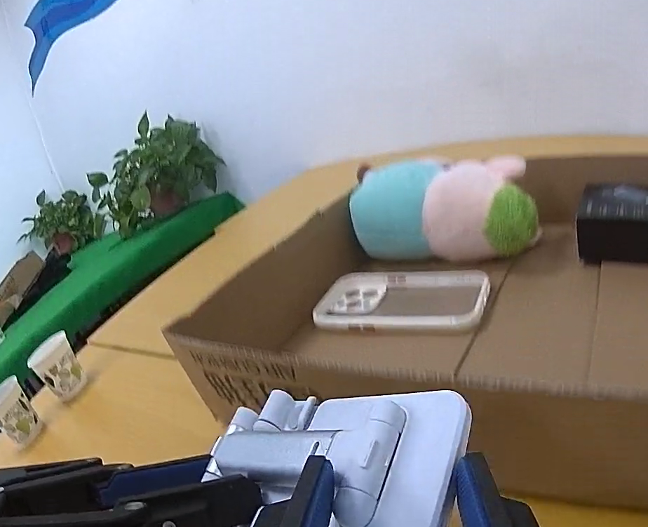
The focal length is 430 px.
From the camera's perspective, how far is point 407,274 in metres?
0.397

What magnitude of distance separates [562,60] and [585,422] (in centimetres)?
86.5

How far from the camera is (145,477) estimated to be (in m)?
0.150

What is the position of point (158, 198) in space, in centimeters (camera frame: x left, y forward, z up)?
(54.0, 132.4, 22.8)

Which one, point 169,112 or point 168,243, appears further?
point 169,112

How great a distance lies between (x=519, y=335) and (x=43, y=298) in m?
1.458

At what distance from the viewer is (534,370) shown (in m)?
0.245

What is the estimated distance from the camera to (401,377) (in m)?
0.171

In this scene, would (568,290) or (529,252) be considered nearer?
(568,290)

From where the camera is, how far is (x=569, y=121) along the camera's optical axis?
2.563 feet

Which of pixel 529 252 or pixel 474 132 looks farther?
pixel 474 132

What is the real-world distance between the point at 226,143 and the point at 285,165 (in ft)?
0.780

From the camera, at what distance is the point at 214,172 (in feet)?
4.610

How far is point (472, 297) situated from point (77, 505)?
0.311 metres

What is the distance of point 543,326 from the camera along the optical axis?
0.280 m

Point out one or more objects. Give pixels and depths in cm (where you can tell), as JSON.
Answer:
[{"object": "clear phone case", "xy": [404, 302]}, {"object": "plush toy", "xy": [442, 210], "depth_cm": 36.9}, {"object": "black box", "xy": [632, 224], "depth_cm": 28.7}]

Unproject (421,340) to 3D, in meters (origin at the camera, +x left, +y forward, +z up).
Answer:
(-0.073, 0.313, -0.057)

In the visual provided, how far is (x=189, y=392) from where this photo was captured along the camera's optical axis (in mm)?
385
